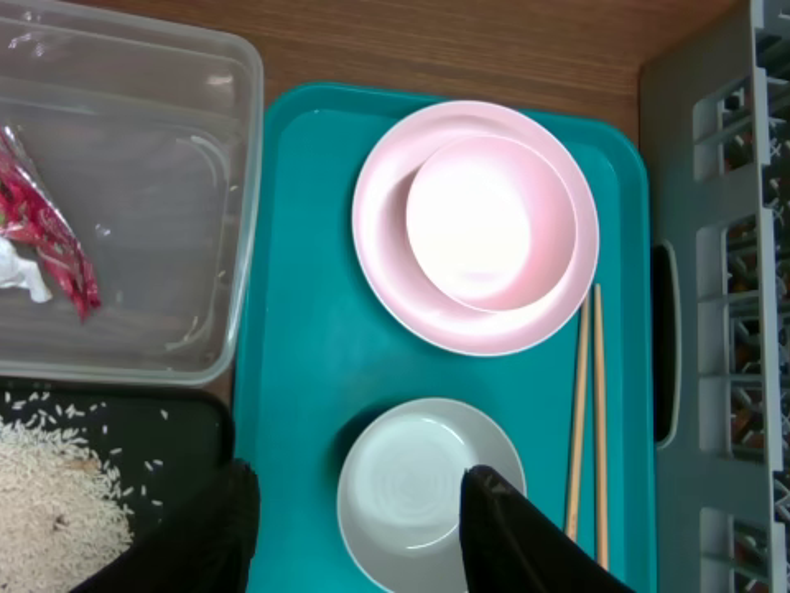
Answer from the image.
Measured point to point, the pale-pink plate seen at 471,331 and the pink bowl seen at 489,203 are 97 millimeters apart.
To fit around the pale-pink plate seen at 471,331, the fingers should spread 185 millimeters.
